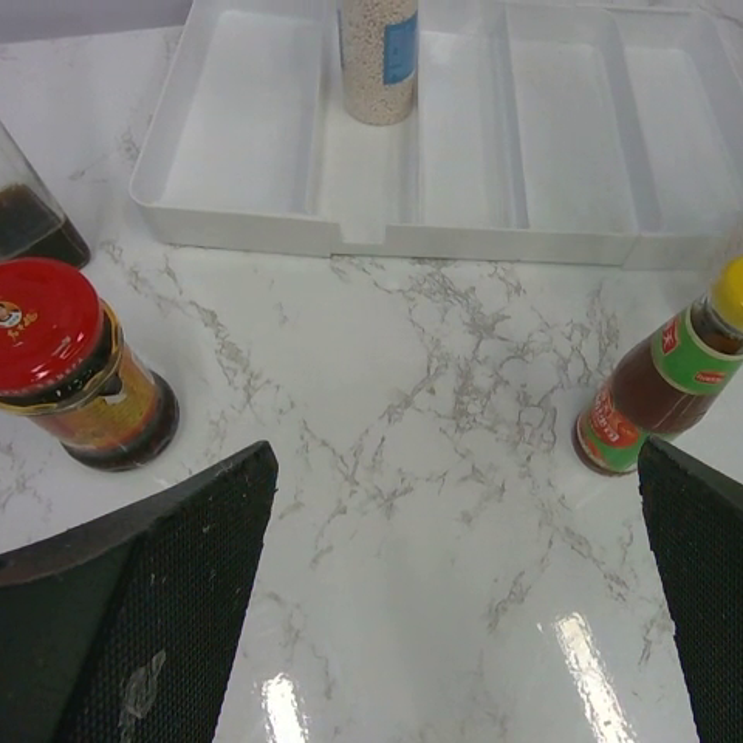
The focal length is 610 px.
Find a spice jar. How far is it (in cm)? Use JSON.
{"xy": [44, 355], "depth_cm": 25.3}
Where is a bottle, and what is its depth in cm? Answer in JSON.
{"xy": [666, 383], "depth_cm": 29.4}
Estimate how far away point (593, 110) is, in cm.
54.6
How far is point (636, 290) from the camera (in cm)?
47.1
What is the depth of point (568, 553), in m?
0.378
